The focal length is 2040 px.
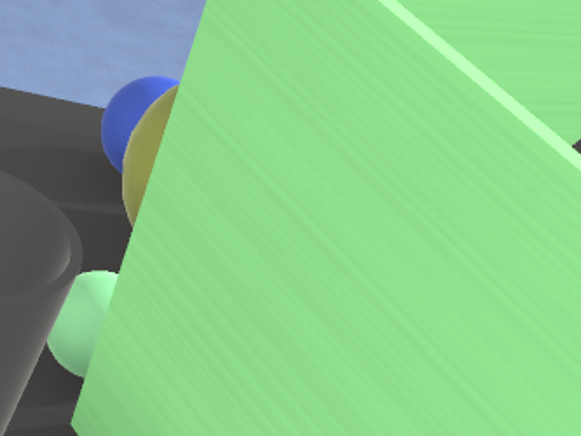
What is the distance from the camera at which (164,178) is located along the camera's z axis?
1.799 ft

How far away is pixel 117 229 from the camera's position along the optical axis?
2.307 feet

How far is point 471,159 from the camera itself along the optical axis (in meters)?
0.447

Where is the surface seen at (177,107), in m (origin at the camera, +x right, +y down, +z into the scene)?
(-0.030, -0.030, 0.543)

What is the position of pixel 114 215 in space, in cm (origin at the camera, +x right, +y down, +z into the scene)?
(-6.2, -0.1, 71.1)

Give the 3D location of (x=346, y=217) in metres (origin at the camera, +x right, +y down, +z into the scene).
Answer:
(0.013, 0.000, 0.484)

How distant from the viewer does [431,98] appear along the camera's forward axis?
458 millimetres

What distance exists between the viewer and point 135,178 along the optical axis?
26.14 inches

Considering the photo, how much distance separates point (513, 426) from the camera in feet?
1.435

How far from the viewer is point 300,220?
498 millimetres

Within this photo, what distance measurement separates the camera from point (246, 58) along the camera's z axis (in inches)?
20.33

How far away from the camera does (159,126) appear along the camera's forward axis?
0.660 metres
